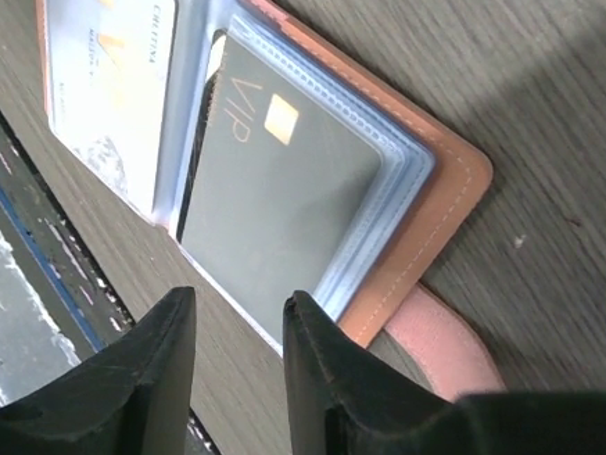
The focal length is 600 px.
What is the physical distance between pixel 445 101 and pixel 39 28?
0.541 feet

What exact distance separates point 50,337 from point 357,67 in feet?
1.160

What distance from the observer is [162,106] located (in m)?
0.169

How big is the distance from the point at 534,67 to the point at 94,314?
0.936ft

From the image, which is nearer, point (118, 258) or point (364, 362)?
point (364, 362)

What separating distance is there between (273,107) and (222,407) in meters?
0.170

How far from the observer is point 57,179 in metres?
0.280

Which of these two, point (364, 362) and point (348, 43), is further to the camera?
point (348, 43)

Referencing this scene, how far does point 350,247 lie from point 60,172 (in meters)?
0.180

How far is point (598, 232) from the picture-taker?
0.383ft

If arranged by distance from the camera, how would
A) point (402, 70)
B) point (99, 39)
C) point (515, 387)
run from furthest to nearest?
point (99, 39)
point (515, 387)
point (402, 70)

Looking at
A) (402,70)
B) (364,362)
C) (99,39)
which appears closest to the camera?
(364,362)

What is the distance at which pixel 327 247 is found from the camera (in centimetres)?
15.4

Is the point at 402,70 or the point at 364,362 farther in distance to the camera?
the point at 402,70

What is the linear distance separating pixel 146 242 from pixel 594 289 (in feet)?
0.570

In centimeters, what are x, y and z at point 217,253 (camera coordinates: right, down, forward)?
(-2.8, 0.8, 19.0)

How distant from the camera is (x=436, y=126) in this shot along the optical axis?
0.408ft

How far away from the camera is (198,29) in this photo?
0.479 feet

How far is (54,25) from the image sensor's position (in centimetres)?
18.5

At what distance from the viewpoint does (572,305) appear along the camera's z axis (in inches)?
5.01

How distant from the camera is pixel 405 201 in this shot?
0.435 ft

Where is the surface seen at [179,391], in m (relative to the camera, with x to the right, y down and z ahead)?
(-0.023, 0.031, 0.111)

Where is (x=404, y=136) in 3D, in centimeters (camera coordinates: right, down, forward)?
(2.1, -1.9, 12.7)
